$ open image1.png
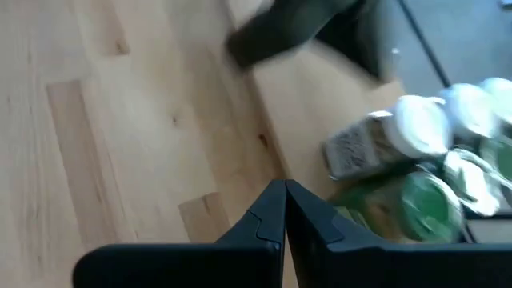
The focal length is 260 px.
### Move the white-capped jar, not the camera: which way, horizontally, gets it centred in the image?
Left.

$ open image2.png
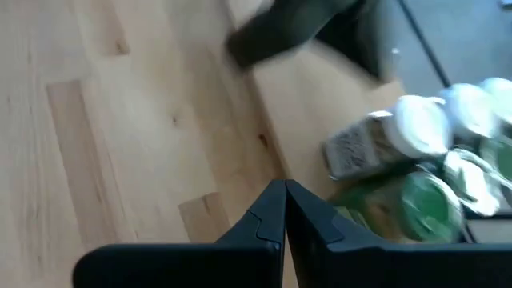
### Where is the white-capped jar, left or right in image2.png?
Right.

